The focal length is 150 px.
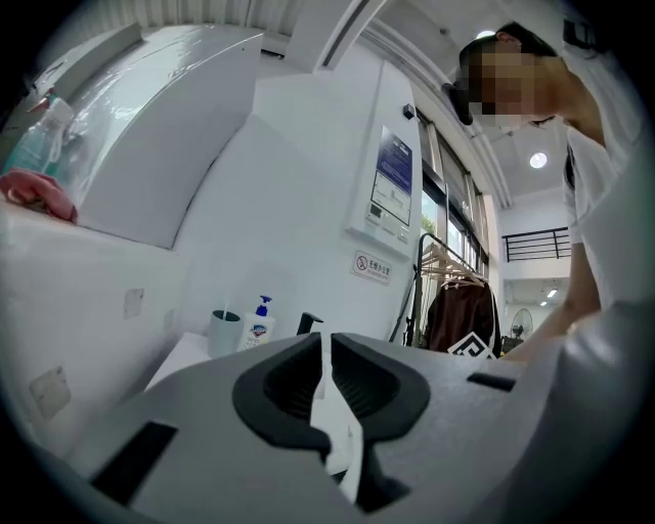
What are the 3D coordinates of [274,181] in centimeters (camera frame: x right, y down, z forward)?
(-19.7, -30.8, 55.5)

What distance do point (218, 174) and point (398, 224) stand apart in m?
0.863

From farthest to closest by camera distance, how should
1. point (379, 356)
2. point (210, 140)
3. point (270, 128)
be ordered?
1. point (270, 128)
2. point (210, 140)
3. point (379, 356)

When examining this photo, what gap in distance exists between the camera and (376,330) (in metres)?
0.732

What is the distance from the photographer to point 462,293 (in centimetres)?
103.0

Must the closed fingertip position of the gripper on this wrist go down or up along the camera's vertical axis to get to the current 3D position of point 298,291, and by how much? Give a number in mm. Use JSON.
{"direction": "down", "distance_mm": 66}

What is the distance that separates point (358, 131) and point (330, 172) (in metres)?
0.429

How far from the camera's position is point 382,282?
2.499 feet

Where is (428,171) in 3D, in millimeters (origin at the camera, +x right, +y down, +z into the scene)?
(1266, -1085, 1536)

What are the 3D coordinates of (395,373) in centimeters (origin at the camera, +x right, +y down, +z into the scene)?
(2.9, 4.7, 5.2)

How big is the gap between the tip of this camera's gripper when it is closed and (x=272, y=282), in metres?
0.470

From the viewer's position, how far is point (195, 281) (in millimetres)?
421

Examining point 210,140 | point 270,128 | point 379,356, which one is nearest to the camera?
point 379,356

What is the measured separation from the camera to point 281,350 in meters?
0.075

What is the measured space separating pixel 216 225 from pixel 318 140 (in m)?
0.611

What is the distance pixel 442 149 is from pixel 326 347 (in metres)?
4.227

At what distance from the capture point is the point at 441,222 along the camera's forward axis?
1.681m

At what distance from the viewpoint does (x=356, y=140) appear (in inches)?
29.78

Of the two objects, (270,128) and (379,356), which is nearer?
(379,356)

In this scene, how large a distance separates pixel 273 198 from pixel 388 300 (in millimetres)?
736

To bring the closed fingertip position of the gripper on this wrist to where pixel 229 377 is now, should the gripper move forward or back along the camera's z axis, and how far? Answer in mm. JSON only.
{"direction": "back", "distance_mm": 60}

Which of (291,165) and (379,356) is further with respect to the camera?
(291,165)

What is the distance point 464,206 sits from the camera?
1965 mm

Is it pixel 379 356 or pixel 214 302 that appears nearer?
pixel 379 356

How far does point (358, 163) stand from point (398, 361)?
90.3 centimetres

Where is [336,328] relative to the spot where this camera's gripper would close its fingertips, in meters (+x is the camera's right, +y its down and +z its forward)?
(0.041, 0.243, 0.526)

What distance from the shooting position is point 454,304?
1.059 metres
